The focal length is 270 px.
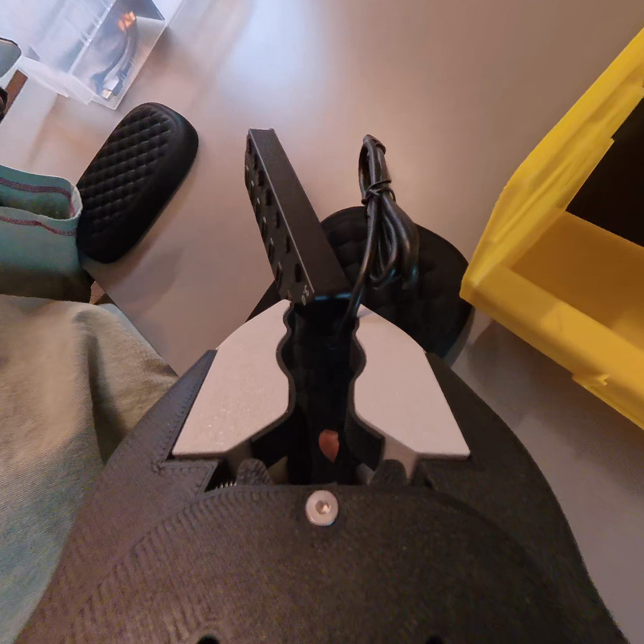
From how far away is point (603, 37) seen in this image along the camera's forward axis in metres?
0.172

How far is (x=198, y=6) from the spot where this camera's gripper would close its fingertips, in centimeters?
45.9

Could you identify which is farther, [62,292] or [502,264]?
[62,292]

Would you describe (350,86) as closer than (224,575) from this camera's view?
No

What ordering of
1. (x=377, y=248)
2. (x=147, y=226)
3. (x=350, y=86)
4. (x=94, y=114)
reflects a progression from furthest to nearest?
(x=94, y=114)
(x=147, y=226)
(x=350, y=86)
(x=377, y=248)

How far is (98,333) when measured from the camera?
235 millimetres

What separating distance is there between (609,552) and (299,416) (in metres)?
0.164

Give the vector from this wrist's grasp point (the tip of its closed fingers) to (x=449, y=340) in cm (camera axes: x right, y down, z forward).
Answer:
(7.4, 1.9, 1.2)

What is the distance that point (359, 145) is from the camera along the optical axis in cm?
22.0

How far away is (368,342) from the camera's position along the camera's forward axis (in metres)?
0.099

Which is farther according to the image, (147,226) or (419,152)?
(147,226)

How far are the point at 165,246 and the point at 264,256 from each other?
122 millimetres

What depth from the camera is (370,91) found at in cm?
22.5

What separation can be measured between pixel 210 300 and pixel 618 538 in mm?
293

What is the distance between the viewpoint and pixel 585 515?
13.3 centimetres

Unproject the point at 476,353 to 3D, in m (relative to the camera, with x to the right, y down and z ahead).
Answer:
(0.093, 0.019, 0.163)

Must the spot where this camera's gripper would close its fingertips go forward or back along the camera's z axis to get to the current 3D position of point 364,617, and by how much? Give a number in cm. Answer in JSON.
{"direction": "back", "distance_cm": 10.6}

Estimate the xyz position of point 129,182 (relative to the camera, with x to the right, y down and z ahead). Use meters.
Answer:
(-0.200, -0.145, 0.282)

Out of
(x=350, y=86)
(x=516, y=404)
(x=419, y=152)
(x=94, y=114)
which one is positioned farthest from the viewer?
(x=94, y=114)

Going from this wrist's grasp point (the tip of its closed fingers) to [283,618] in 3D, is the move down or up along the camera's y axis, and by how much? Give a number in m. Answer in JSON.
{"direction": "down", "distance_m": 0.050}

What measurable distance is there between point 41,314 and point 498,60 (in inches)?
16.70

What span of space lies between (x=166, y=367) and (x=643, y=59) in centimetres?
30.9

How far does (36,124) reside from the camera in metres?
0.432

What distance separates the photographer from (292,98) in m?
0.254

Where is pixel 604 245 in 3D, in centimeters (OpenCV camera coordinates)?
(15.4, -4.2, 14.7)

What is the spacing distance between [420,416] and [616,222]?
164 mm

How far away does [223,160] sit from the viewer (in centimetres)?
27.0
